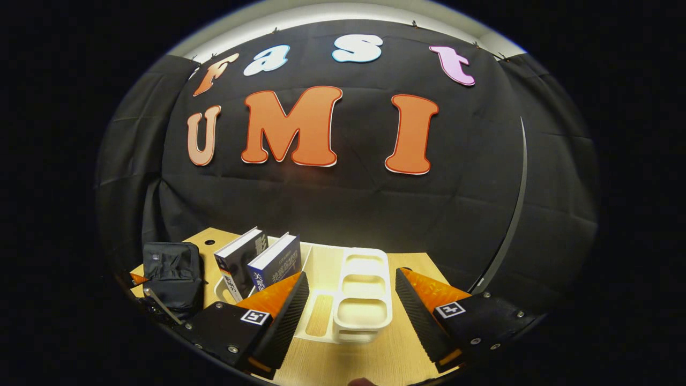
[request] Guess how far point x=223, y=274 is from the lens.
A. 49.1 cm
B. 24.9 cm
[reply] B
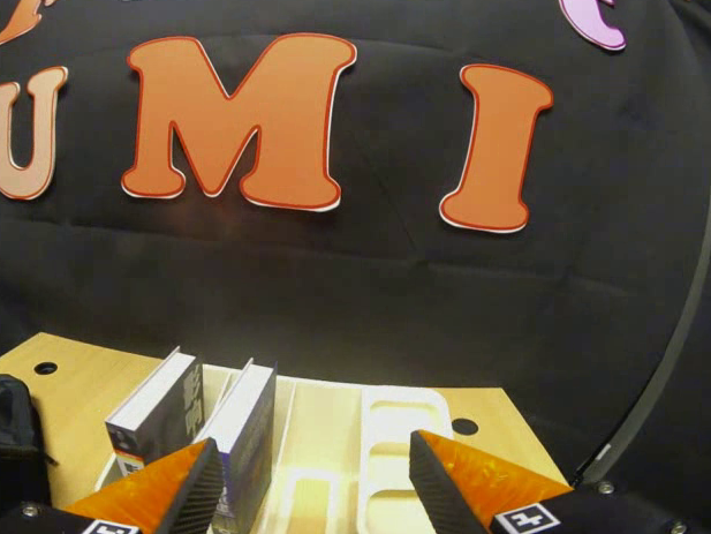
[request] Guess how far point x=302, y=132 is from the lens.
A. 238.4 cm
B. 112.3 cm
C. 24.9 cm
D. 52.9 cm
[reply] D
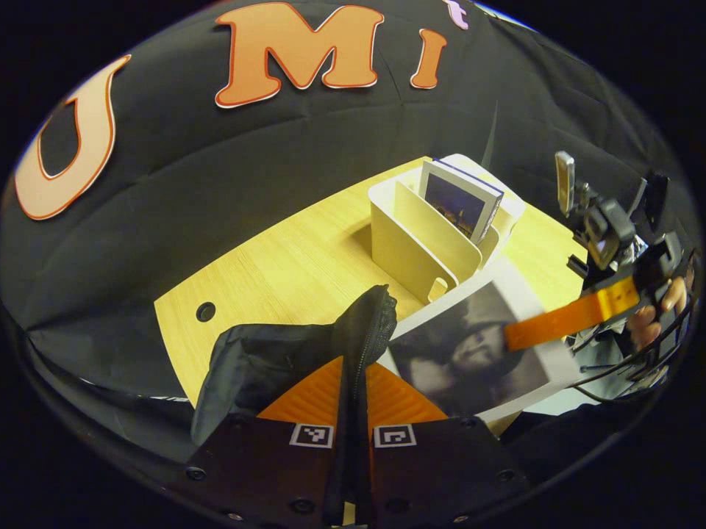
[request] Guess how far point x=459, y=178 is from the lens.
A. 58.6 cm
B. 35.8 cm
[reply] B
